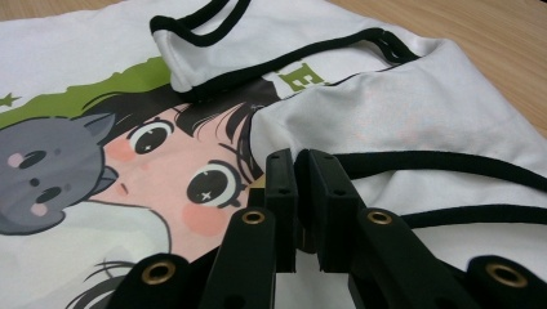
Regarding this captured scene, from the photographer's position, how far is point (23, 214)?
0.394 feet

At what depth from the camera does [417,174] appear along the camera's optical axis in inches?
4.14

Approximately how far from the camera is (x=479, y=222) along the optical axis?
0.099m

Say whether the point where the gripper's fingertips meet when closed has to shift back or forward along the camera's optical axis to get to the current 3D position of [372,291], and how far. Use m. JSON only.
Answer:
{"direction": "back", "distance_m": 0.053}

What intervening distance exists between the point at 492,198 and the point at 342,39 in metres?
0.143

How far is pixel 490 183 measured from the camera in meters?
0.105

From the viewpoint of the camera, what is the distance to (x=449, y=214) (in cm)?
9.7

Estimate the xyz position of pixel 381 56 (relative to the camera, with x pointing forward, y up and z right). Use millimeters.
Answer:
(199, 70, 77)

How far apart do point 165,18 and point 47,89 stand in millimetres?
85

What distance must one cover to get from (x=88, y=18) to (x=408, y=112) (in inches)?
9.26

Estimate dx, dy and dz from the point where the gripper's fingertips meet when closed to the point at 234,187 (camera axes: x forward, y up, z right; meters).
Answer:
(0.021, -0.009, -0.027)

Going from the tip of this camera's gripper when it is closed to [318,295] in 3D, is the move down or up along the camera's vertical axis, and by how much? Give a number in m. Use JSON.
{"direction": "down", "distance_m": 0.043}

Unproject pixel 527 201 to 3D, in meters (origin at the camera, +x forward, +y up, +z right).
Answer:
(0.103, -0.018, 0.094)

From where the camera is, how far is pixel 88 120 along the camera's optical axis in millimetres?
154

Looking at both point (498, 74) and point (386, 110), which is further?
point (498, 74)

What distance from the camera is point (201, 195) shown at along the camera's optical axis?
0.427 feet

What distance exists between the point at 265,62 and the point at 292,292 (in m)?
0.142

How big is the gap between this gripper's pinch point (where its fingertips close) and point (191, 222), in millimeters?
51

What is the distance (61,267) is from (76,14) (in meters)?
0.198

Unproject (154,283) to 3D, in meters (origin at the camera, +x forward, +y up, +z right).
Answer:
(0.052, -0.024, -0.022)

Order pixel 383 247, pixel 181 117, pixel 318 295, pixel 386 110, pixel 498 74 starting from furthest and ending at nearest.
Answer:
pixel 498 74 → pixel 181 117 → pixel 386 110 → pixel 318 295 → pixel 383 247

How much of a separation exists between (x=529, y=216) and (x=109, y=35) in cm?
26.0

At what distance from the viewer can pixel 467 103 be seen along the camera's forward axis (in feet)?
0.427

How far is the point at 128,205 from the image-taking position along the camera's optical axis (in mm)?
125

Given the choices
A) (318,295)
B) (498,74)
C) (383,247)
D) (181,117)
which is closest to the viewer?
(383,247)

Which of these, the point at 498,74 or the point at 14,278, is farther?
the point at 498,74

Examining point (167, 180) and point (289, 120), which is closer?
point (289, 120)
